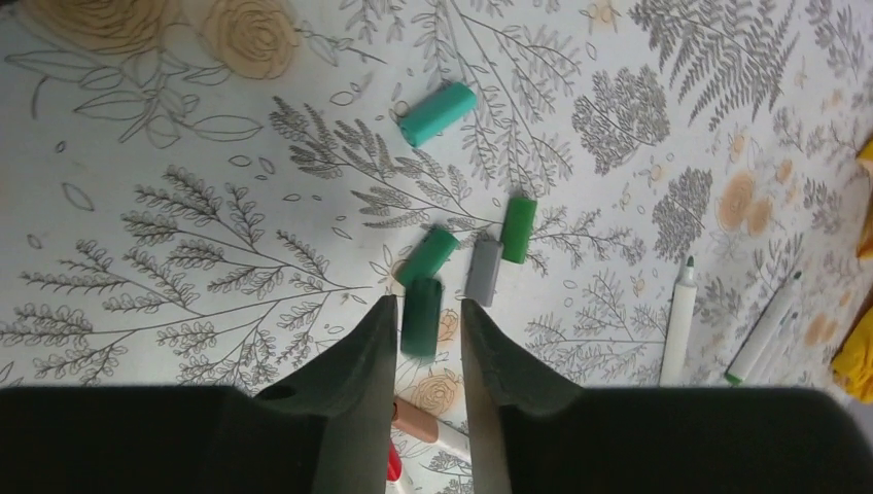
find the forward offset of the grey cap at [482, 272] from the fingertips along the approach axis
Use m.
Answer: ~0.044 m.
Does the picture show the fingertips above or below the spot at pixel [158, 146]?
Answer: Below.
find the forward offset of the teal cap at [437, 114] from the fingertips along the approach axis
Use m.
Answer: ~0.067 m.
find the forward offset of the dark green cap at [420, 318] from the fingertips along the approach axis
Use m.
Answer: ~0.014 m.
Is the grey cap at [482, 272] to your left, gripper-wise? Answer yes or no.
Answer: No.
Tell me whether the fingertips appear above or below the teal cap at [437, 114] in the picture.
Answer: Below.
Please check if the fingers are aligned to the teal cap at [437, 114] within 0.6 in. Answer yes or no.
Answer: No.
